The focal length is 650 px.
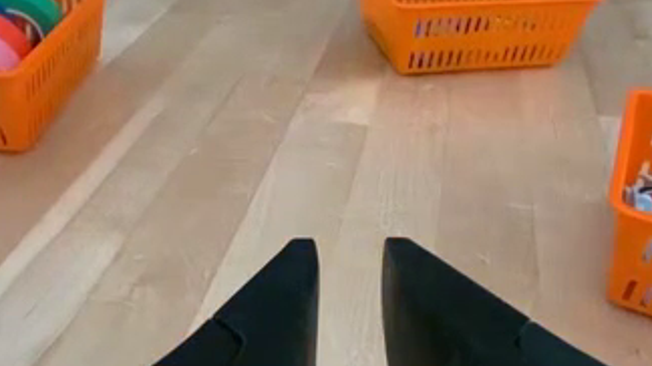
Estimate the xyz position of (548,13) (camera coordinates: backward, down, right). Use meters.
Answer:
(-0.445, -0.115, 0.150)

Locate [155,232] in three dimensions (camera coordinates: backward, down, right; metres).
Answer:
(-0.309, 0.023, -0.082)

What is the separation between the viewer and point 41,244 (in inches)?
11.68

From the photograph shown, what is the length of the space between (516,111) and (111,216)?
26.2 cm

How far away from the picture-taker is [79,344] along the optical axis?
0.254 m

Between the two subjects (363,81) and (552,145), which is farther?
(363,81)

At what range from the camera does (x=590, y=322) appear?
0.935ft

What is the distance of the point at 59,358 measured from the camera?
247 mm

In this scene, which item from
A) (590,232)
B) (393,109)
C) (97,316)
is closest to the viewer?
(97,316)

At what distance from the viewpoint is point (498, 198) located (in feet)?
1.155

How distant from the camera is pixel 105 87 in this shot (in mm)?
418

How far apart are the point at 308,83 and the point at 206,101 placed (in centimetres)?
7.3

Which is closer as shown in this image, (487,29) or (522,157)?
(522,157)

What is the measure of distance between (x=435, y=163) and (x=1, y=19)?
259 millimetres

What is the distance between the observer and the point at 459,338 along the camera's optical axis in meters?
0.072

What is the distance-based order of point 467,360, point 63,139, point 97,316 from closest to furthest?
point 467,360
point 97,316
point 63,139

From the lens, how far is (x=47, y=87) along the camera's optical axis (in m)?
0.353

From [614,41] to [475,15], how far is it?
0.538 ft

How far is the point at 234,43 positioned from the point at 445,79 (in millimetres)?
158

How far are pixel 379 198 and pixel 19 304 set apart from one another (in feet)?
0.589

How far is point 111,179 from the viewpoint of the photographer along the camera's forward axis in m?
0.339

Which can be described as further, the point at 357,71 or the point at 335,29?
the point at 335,29

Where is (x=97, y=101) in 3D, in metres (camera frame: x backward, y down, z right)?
(-0.403, -0.052, -0.145)
